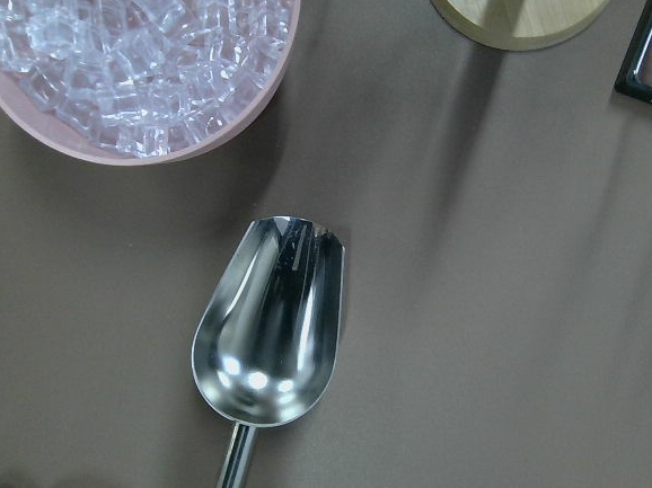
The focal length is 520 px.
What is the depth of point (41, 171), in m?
0.400
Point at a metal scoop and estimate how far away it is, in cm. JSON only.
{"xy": [265, 338], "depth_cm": 36.7}
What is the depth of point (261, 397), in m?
0.368
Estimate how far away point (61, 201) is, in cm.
40.0
